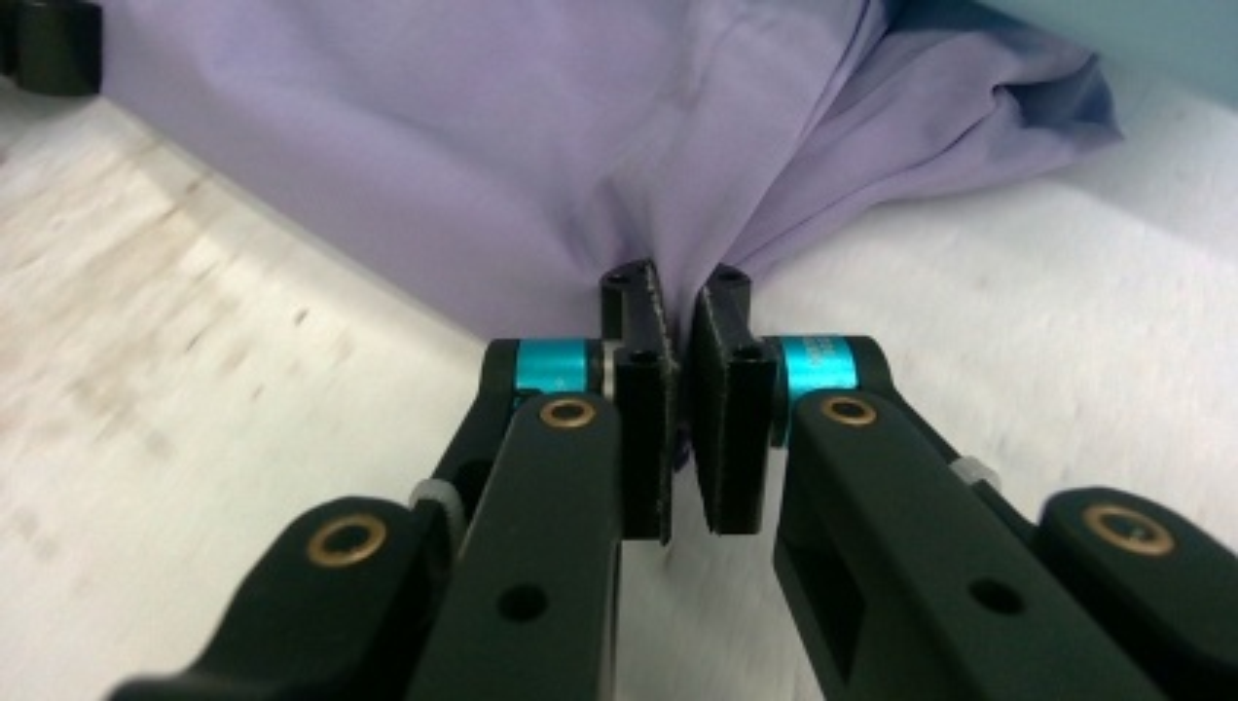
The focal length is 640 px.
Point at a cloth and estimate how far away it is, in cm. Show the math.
Pixel: (512, 147)
Endpoints: (220, 169), (1049, 169)
Size in the image = 1049 − 220 = 829 px
Actual size ≈ 17.2 cm
Depth = focal length × actual size ÷ size in the image = 640 × 17.2 ÷ 829 = 13.3 cm
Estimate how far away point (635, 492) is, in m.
0.081
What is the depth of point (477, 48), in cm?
13.7
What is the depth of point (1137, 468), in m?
0.099
